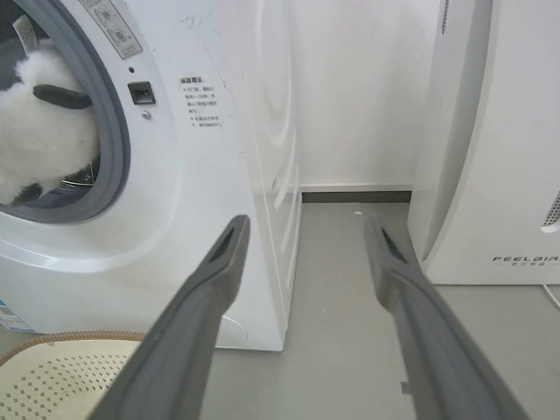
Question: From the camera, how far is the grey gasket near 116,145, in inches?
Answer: 13.1 inches

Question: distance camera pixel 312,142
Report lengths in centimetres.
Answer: 82.0 centimetres

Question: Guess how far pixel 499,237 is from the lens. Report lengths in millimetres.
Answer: 494 millimetres

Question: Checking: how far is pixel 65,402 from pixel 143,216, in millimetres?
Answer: 396 millimetres

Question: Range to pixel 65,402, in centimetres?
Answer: 50.5 centimetres

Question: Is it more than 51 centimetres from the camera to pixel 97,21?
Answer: no

